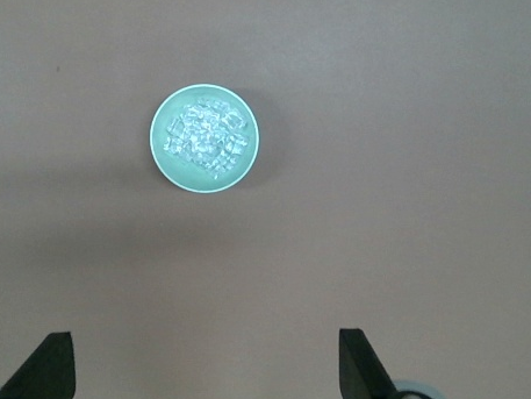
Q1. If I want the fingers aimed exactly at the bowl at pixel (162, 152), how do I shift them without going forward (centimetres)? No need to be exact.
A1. Left by 8 centimeters; up by 4 centimeters.

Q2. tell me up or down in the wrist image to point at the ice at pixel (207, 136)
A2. Up.

